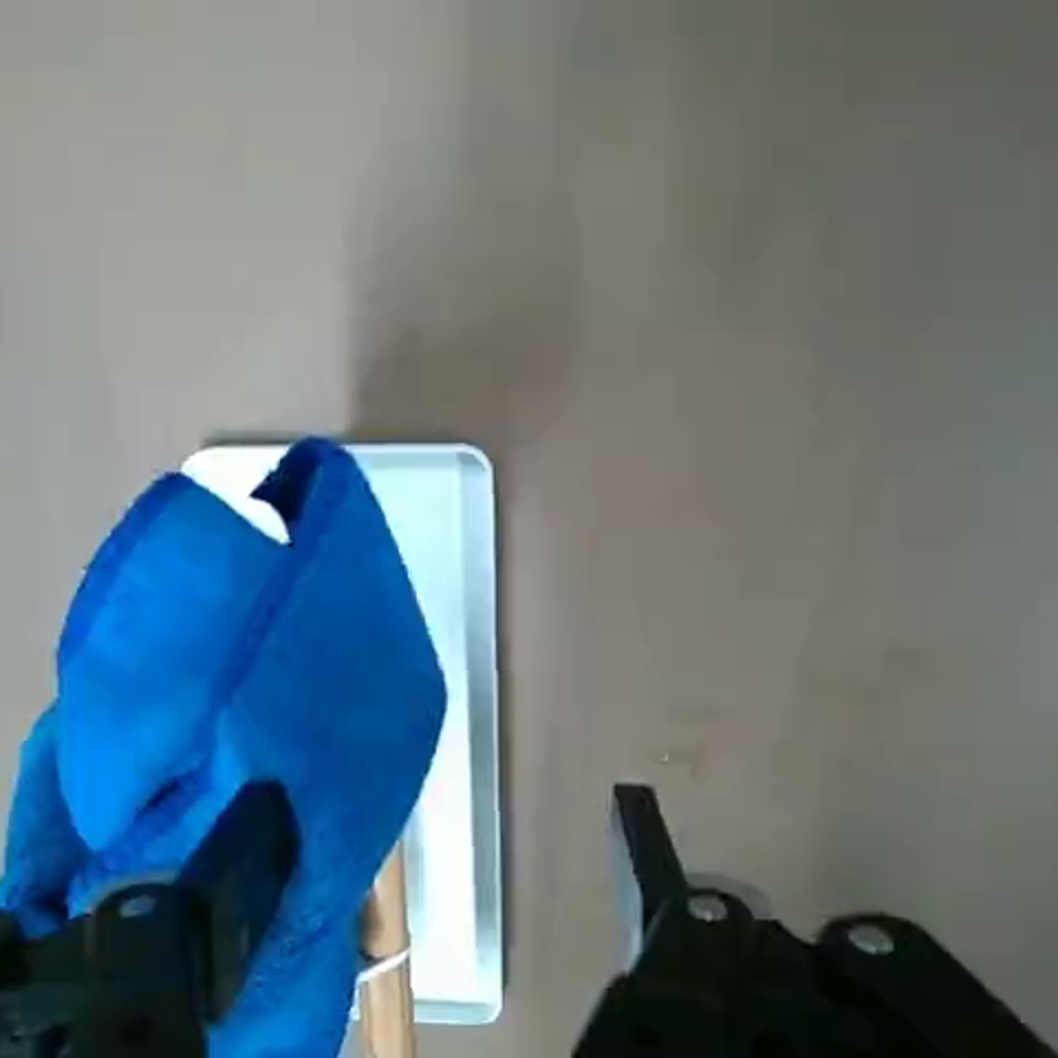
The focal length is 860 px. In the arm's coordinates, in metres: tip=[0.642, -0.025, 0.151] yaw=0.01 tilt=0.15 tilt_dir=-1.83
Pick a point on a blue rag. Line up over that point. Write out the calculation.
Blue rag: at (230, 655)
Where the gripper would land: (494, 574)
Gap right in the image: about -0.039 m
Gap up in the image: about 0.030 m (measured parallel to the ground, though from here the point appears below the landing spot)
Image right, in the arm's axes = (cos(yaw), sin(yaw)) = (cos(0.01), sin(0.01)) = (1.000, 0.010)
Image up, in the arm's axes = (-sin(yaw), cos(yaw)) = (-0.010, 1.000)
Move = gap right * image right + gap up * image up = -0.039 * (1.000, 0.010) + 0.030 * (-0.010, 1.000) = (-0.039, 0.030) m
Goal = tip + move = (0.642, -0.025) + (-0.039, 0.030) = (0.603, 0.005) m
Length of the move = sqrt((-0.039)^2 + 0.030^2) = 0.049 m
Lined up before the move (within 0.02 m)? 0.049 >= 0.02, so no
